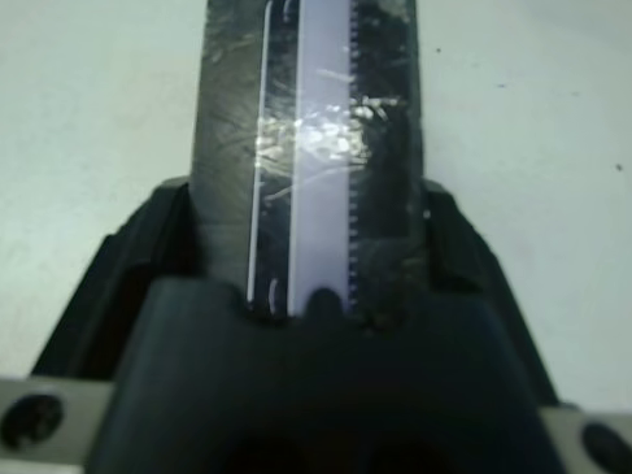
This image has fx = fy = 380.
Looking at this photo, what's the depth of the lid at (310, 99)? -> About 98 millimetres.
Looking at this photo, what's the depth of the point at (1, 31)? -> About 124 millimetres.
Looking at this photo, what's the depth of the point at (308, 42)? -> About 102 millimetres.
